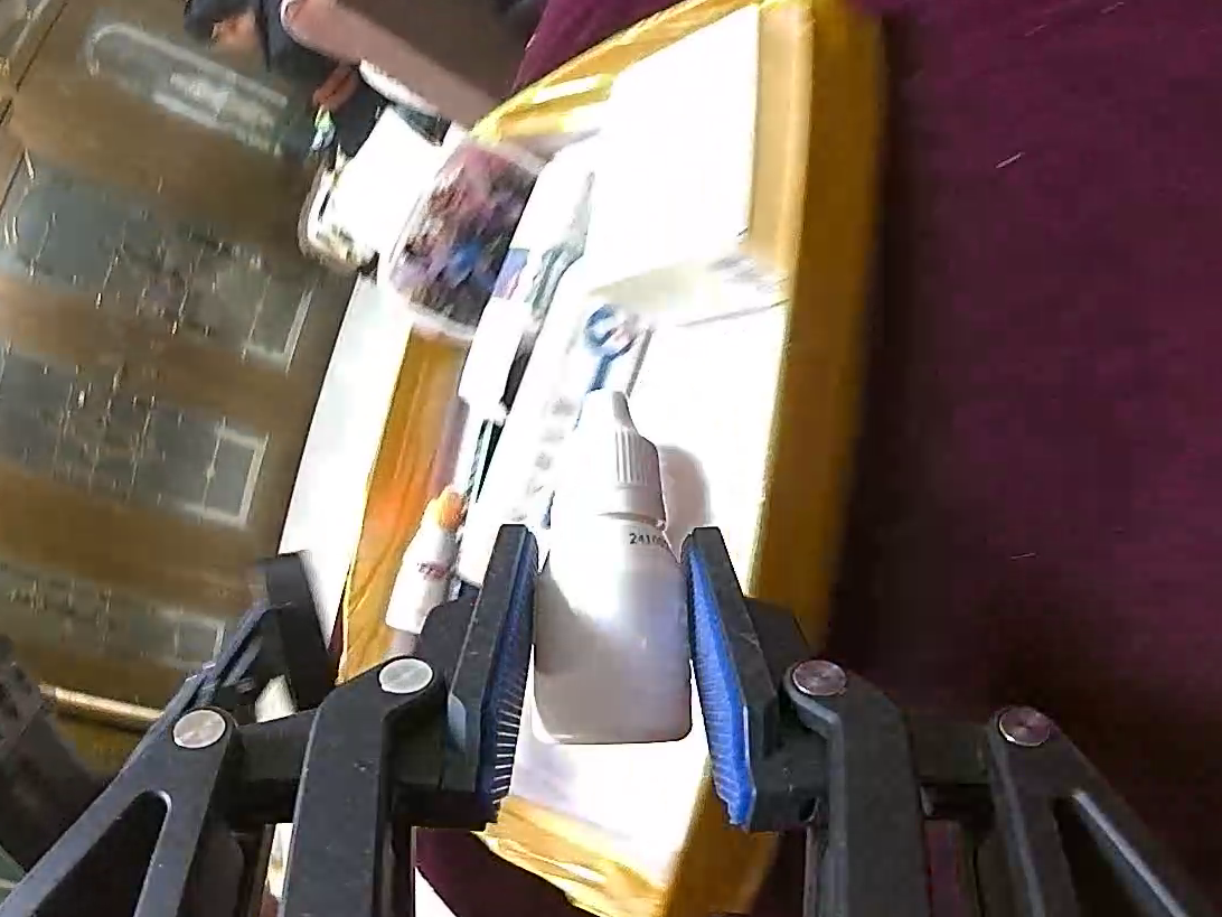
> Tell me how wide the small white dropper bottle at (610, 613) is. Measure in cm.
2.2 centimeters
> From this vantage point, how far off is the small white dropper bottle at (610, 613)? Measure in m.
0.103 meters
